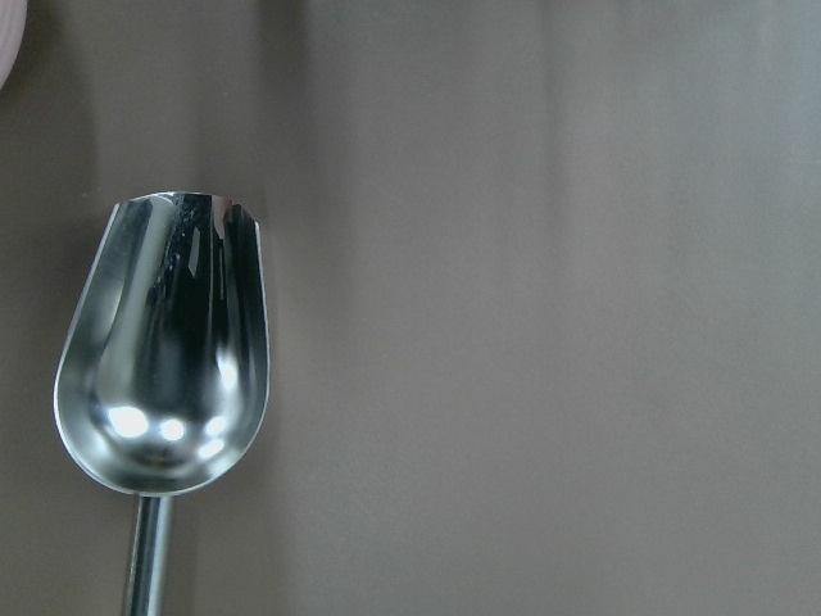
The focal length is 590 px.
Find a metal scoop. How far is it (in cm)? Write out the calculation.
Pixel: (160, 372)
Edge pixels: (57, 374), (258, 431)
Span in the image = √((258 − 57)² + (431 − 374)²) = 209 px
Physical span ≈ 9.5 cm
Distance from the camera = focal length × physical span / span in the image = 590 × 9.5 / 209 = 26.8 cm
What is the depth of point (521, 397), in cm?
33.0
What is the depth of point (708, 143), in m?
0.326
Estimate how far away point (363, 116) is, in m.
0.310
